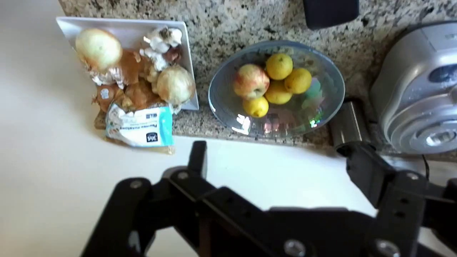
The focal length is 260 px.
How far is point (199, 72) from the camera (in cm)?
66.3
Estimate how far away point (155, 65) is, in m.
0.595
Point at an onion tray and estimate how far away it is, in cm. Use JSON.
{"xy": [191, 67], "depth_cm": 61.5}
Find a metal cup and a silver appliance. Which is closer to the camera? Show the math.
Metal cup: pixel (348, 123), depth ≈ 65.6 cm
Silver appliance: pixel (399, 71), depth ≈ 52.5 cm
Comparison: 52.5 < 65.6
Closer to the camera: silver appliance
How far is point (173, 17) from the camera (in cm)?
55.1
